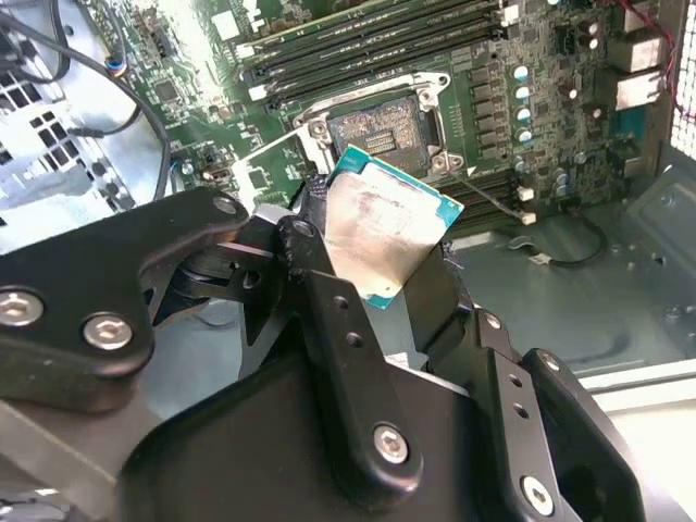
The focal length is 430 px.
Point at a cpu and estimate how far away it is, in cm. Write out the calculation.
Position in the image: (386, 235)
Opposite edges: (327, 187), (423, 259)
Apparent size = sqrt((423 - 327)^2 + (259 - 187)^2) = 120 px
Actual size: about 4.2 cm
Depth = focal length * actual size / apparent size = 430 * 4.2 / 120 = 15.1 cm
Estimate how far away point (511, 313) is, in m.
0.264
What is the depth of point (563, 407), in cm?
9.9
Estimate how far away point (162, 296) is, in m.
0.090
